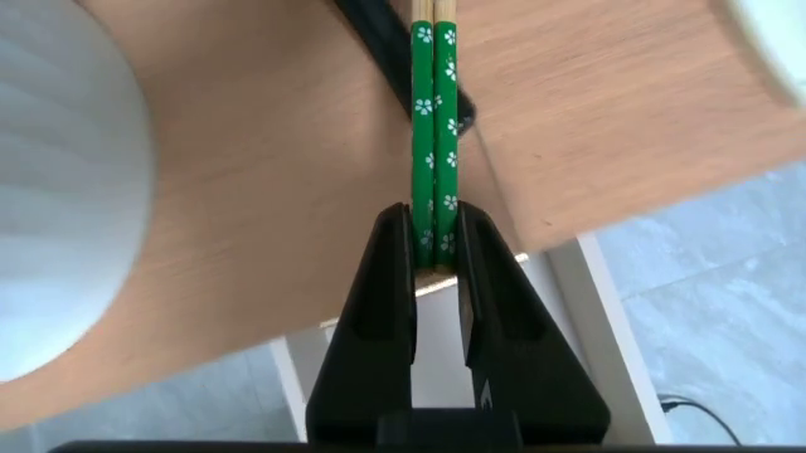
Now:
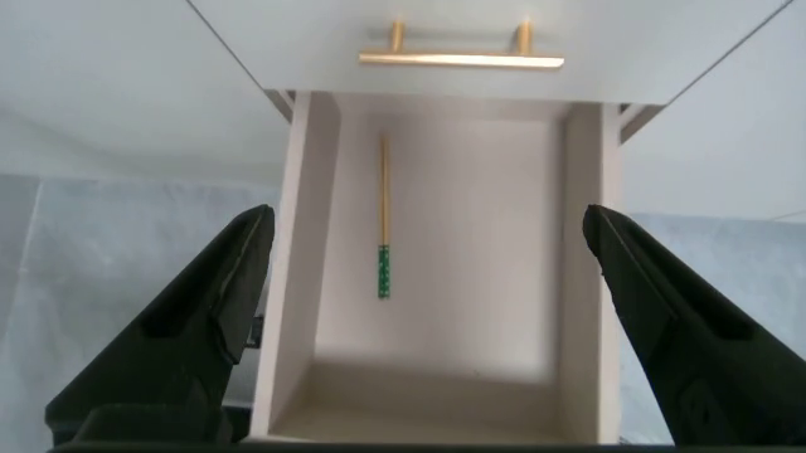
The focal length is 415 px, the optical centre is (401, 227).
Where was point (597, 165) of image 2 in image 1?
[576, 250]
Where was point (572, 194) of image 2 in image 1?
[557, 263]
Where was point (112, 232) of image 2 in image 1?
[120, 414]
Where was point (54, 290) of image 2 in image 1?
out of view
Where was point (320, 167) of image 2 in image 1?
[309, 346]
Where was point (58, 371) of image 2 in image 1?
out of view
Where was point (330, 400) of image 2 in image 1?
out of view
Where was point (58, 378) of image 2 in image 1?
out of view
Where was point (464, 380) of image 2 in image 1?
out of view
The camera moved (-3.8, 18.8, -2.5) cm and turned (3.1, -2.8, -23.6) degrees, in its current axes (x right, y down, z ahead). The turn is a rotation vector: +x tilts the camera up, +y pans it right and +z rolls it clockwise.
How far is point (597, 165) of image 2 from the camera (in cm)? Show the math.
Same point in image 1: (576, 250)
Lens distortion: small
Corrected for the turn = (576, 250) rotated by (-3.1, 2.8, 23.6) degrees = (572, 347)
Shift in y = 347 − 165 = 182 px
Pixels from centre = 347 − 227 = 120 px
Depth = (focal length × move down − pixels from centre × move ahead) / shift = (415 × 18.8 − 120 × (-2.5)) / 182 = (7802 − (-300)) / 182 = 8102 / 182 = 44.5 cm
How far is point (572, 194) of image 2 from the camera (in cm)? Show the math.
Same point in image 1: (557, 263)
Lens distortion: small
Corrected for the turn = (557, 263) rotated by (-3.1, 2.8, 23.6) degrees = (549, 352)
Shift in y = 352 − 194 = 158 px
Pixels from centre = 352 − 227 = 125 px
Depth = (focal length × move down − pixels from centre × move ahead) / shift = (415 × 18.8 − 125 × (-2.5)) / 158 = (7802 − (-312.5)) / 158 = 8114.5 / 158 = 51.4 cm
